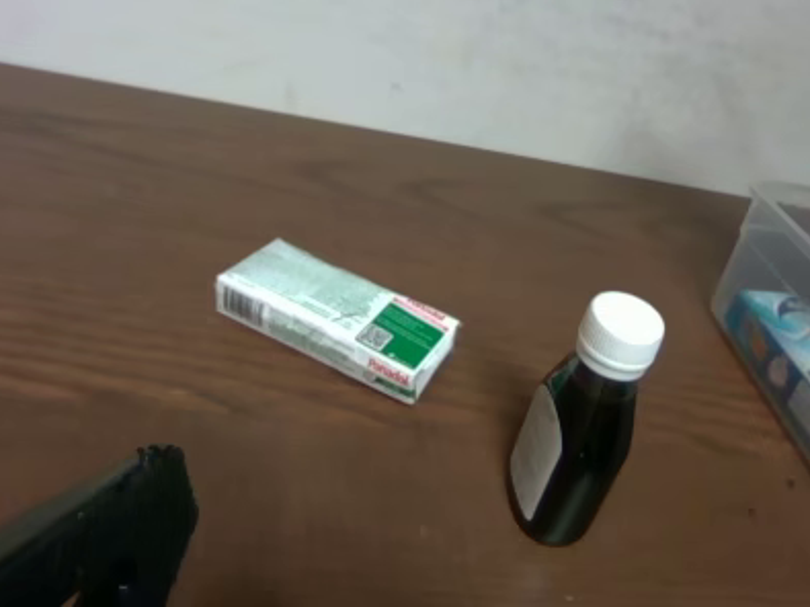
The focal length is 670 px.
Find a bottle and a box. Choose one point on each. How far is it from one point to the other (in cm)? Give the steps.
Bottle: pixel (575, 435), depth: about 26.1 cm
Box: pixel (355, 327), depth: about 33.5 cm
Gap in the image plane: about 10.6 cm
Depth gap = 33.5 - 26.1 = 7.4 cm
Distance = sqrt(gap in the image plane^2 + depth gap^2) = sqrt(10.6^2 + 7.4^2) = 12.9 cm
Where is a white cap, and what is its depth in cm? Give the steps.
Pixel: (620, 333)
Edge pixels: (603, 376), (635, 298)
Size in the image = sqrt((635 - 603)^2 + (376 - 298)^2) = 84 px
Real size: about 3.2 cm
Distance = focal length * real size / size in the image = 670 * 3.2 / 84 = 25.5 cm
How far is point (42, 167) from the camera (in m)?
0.438
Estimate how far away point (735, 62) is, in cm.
60.5
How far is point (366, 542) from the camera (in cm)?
27.0
